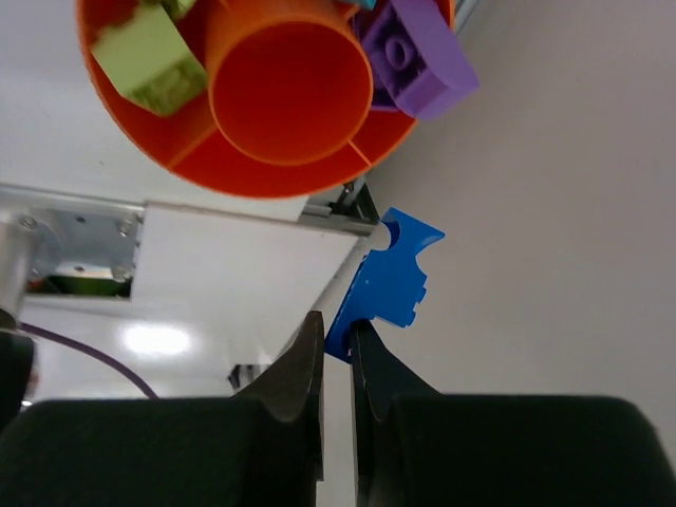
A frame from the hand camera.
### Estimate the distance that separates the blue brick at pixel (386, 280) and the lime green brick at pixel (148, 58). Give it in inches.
4.7 inches

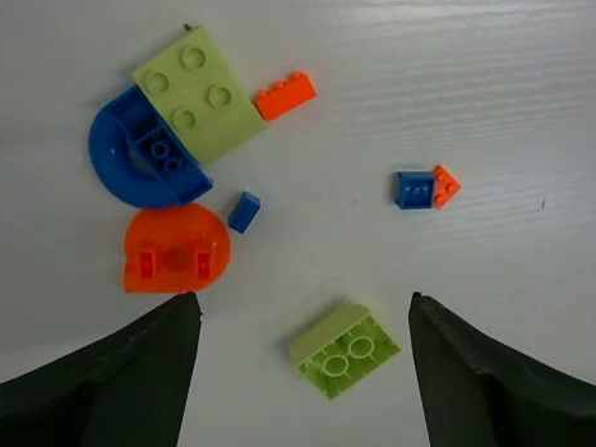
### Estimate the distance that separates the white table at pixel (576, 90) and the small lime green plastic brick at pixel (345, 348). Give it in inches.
6.5 inches

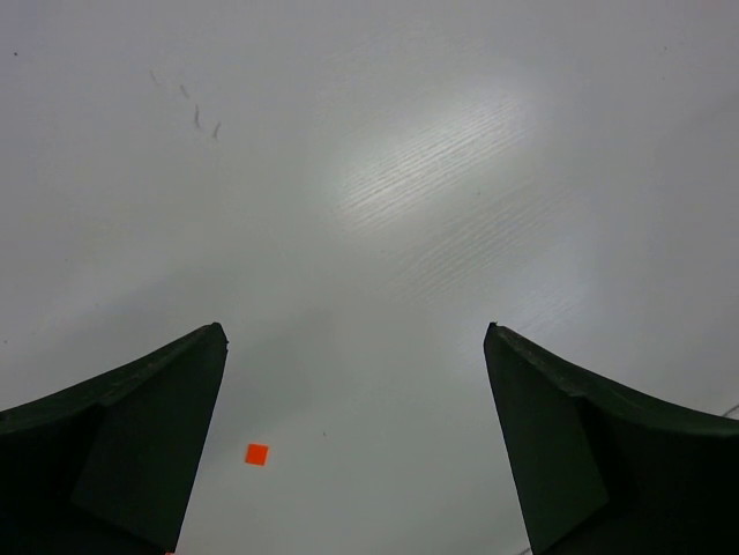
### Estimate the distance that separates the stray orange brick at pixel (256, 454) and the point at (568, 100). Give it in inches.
15.9 inches

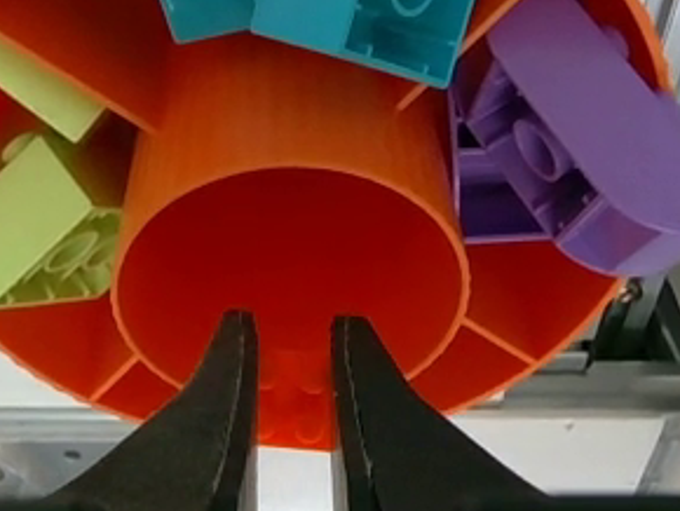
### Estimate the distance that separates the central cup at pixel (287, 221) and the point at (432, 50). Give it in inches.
2.6 inches

